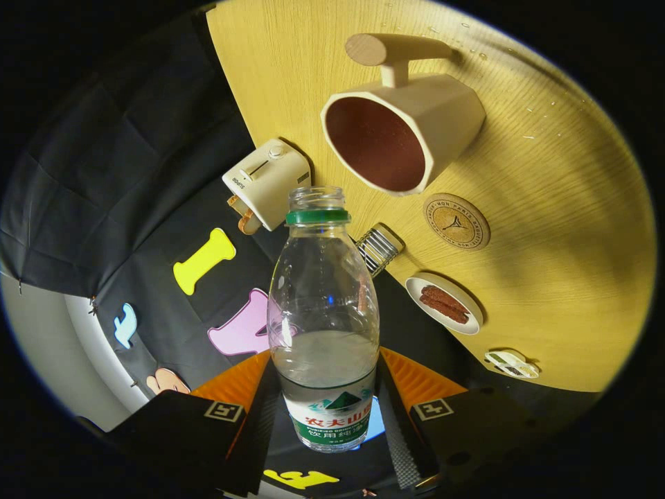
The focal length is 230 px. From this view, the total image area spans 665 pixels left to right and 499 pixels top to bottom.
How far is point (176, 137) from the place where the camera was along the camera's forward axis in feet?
2.028

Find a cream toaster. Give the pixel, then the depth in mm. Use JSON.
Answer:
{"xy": [267, 182], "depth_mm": 391}

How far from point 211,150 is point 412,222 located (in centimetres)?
88.7

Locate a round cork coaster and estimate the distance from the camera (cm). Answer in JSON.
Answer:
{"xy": [456, 221], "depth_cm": 26.0}

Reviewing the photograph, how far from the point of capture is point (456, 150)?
0.119 metres

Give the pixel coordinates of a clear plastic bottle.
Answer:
[323, 305]

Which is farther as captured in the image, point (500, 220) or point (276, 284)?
point (500, 220)

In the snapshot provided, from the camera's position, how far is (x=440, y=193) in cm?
24.7

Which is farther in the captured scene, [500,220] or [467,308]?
[467,308]

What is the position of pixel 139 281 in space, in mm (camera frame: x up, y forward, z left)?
(-154, 739, 871)

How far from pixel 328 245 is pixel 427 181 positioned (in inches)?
2.76

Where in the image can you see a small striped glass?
(379, 247)

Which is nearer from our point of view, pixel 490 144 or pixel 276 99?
pixel 490 144

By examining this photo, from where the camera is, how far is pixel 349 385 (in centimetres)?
9.3

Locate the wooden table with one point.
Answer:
[546, 208]

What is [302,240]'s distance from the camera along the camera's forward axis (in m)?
0.105

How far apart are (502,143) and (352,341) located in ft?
0.679

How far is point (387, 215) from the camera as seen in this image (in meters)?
0.389

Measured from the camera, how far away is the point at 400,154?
0.147 metres

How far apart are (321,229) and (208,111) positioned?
0.931 m

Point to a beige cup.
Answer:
[401,134]

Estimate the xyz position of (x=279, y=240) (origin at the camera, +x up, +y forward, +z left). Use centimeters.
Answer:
(3.3, 71.2, 16.9)

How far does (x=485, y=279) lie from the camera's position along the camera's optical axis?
0.994 ft
